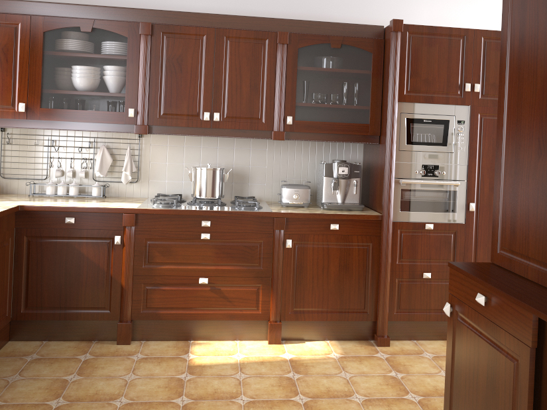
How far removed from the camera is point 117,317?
143 inches

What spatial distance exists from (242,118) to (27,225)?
1417mm

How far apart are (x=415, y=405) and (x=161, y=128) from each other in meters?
2.13

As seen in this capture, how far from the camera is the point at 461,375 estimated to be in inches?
88.0

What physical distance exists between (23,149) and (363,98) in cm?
232

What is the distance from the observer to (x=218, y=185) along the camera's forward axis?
381 cm

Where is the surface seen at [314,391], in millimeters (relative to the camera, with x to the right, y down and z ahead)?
(209, 929, 3050)

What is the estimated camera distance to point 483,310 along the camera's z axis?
2057 millimetres

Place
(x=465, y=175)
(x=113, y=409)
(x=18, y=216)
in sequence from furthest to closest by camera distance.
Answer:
(x=465, y=175) → (x=18, y=216) → (x=113, y=409)

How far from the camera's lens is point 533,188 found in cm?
203

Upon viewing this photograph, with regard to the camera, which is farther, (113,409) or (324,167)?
(324,167)

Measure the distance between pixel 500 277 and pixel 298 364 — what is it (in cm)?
159

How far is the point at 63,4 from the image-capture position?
11.5 ft

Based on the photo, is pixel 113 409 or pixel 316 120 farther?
pixel 316 120

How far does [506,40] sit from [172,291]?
239 cm

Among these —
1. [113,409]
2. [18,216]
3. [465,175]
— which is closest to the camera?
[113,409]

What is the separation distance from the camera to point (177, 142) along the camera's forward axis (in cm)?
411

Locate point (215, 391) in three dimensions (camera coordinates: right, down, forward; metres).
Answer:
(-0.29, 0.91, 3.02)

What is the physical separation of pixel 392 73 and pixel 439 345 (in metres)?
1.74

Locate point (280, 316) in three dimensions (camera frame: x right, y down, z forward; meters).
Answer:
(0.05, 0.69, 3.73)

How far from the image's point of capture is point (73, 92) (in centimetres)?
357

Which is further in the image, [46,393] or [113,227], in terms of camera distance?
[113,227]

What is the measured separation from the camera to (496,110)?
12.2ft
